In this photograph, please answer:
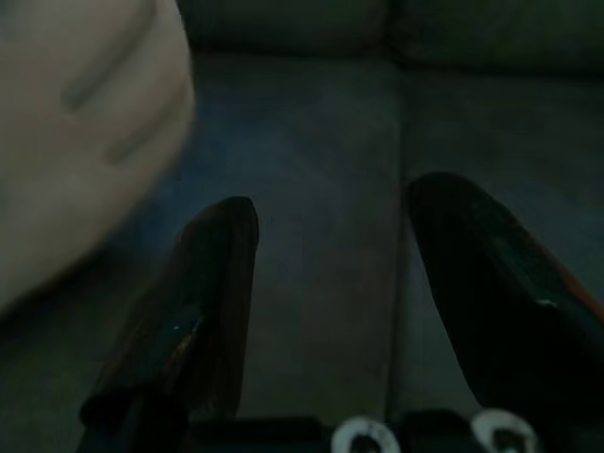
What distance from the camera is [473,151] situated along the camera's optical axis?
15.69 inches

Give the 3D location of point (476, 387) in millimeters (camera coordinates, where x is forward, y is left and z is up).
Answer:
(70, -32, -31)

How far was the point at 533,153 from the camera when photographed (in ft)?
1.27

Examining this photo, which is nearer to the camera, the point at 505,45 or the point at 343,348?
the point at 343,348

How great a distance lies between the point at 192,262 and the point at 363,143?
0.36 m

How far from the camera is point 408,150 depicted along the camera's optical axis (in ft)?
1.31

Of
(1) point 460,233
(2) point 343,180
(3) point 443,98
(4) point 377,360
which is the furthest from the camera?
(3) point 443,98

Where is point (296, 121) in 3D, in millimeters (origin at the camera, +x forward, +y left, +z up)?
(411, 7, 109)

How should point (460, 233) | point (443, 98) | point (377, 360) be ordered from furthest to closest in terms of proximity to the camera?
point (443, 98)
point (377, 360)
point (460, 233)

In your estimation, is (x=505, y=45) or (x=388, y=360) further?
(x=505, y=45)

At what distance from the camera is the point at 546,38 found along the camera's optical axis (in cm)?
41.6

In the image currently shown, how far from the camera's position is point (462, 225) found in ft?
0.23

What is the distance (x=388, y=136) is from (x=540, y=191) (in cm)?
15.6

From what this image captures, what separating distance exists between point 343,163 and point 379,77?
0.507ft

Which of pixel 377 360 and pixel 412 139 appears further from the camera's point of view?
pixel 412 139

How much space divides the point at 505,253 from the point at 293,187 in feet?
1.00

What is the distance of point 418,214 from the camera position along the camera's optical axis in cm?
9.0

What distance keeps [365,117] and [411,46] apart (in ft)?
0.43

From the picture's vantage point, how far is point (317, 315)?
0.30 m

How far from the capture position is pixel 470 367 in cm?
7.1

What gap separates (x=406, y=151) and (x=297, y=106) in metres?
0.13

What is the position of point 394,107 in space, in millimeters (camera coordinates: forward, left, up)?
(437, -105, 132)

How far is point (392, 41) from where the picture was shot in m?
0.47
